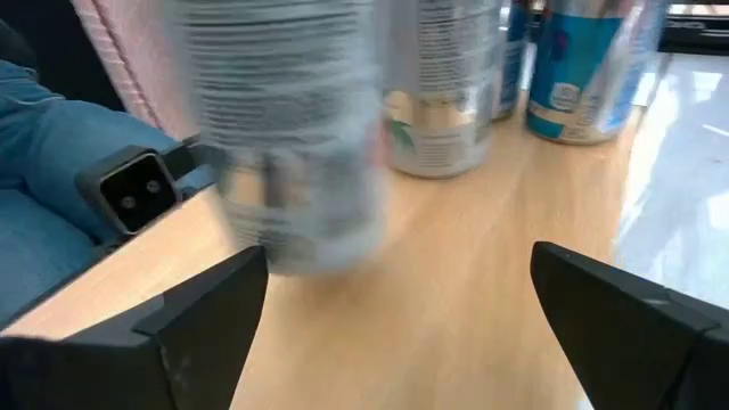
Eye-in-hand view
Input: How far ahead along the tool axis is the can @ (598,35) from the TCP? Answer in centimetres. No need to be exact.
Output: 7 centimetres.
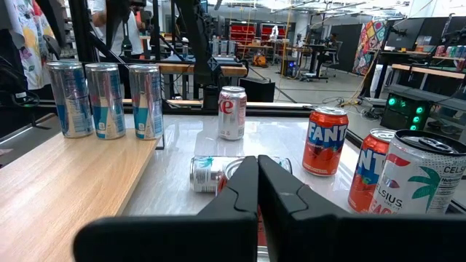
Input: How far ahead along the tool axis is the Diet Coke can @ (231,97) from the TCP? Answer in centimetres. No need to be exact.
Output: 43 centimetres.
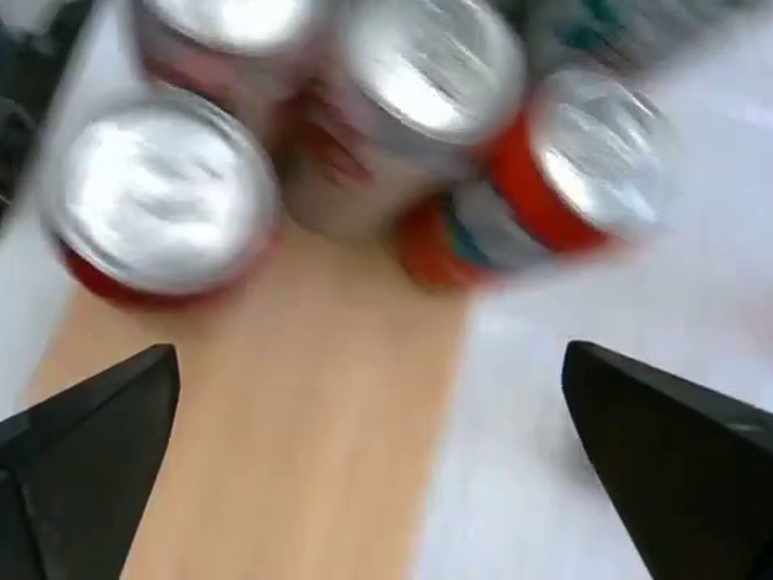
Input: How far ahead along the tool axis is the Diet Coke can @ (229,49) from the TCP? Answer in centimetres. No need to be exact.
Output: 7 centimetres.
